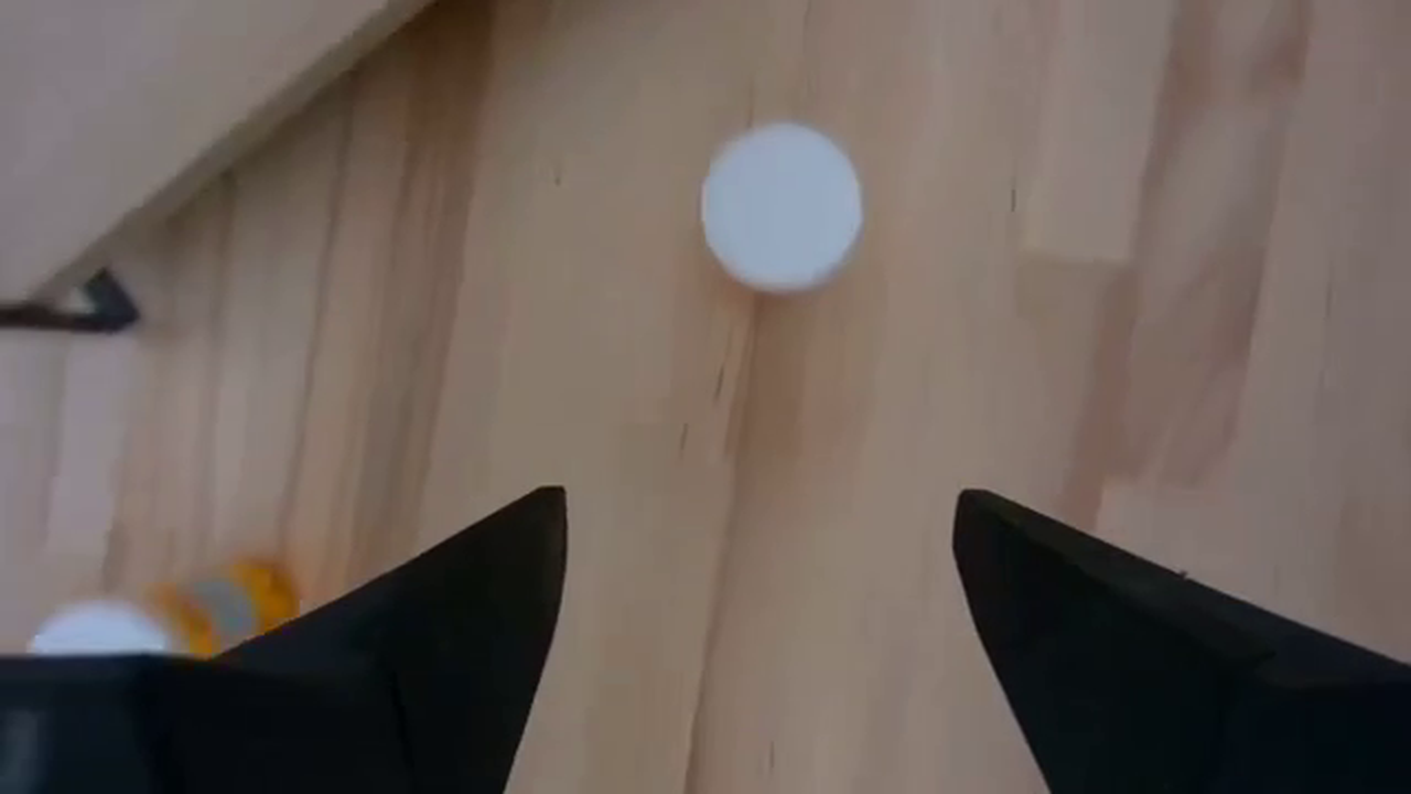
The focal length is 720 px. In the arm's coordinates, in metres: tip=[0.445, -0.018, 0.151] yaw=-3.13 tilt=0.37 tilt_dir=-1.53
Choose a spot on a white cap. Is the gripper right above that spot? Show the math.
White cap: at (781, 190)
Where the gripper would land: (744, 465)
Error right in the image ≈ 0.008 m
Error up in the image ≈ 0.079 m
Image right, in the arm's axes = (cos(yaw), sin(yaw)) = (cos(-3.13), sin(-3.13)) = (-1.000, -0.012)
Image up, in the arm's axes = (-sin(yaw), cos(yaw)) = (0.012, -1.000)
Move = error right × image right + error up × image up = 0.008 × (-1.000, -0.012) + 0.079 × (0.012, -1.000) = (-0.007, -0.079) m
Target = tip + move = (0.445, -0.018) + (-0.007, -0.079) = (0.438, -0.097) m
Distance to move = √((-0.007)² + (-0.079)²) = 0.079 m
Lined up (within 0.02 m)? 0.079 ≥ 0.02, so no
